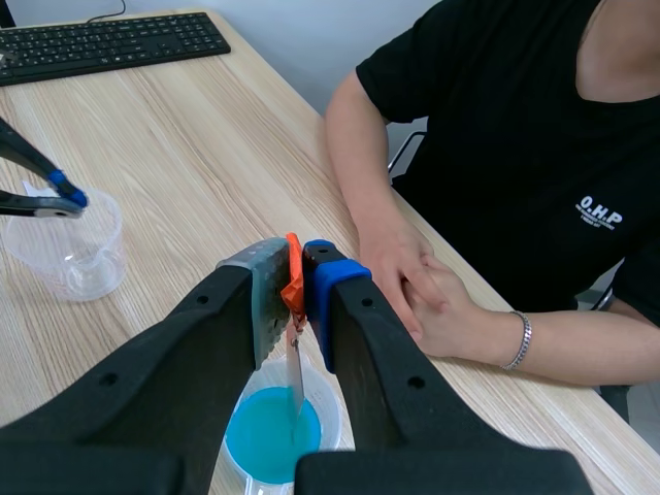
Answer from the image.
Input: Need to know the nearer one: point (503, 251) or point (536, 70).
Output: Point (536, 70), I think.
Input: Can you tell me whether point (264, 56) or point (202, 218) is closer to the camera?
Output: Closer: point (202, 218)
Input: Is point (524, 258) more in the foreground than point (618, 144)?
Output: Nope.
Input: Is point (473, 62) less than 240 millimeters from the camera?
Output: Nope.
